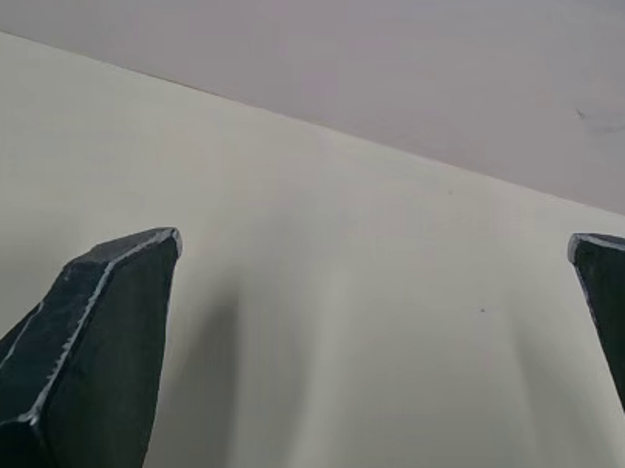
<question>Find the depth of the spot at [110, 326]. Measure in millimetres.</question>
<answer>Depth: 73 mm.</answer>
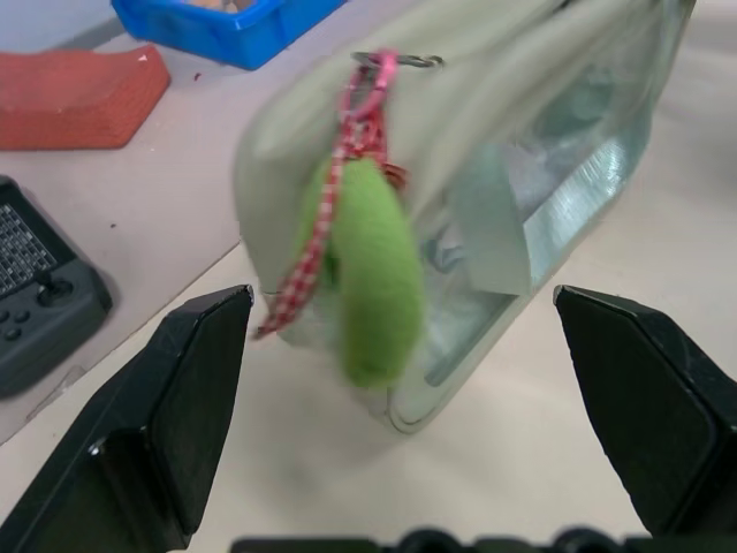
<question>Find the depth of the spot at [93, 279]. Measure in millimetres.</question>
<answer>Depth: 288 mm.</answer>
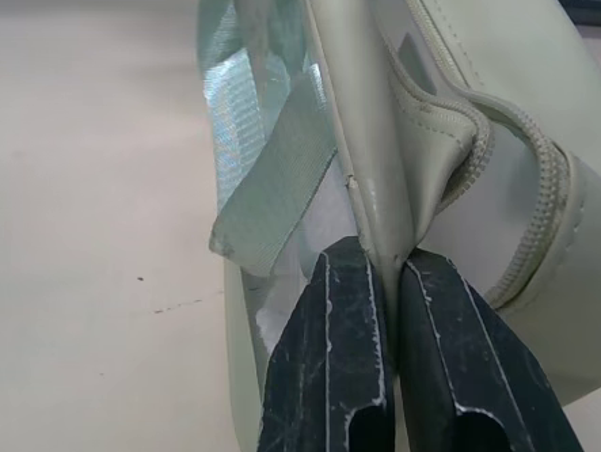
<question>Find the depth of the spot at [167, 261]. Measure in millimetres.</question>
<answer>Depth: 248 mm.</answer>
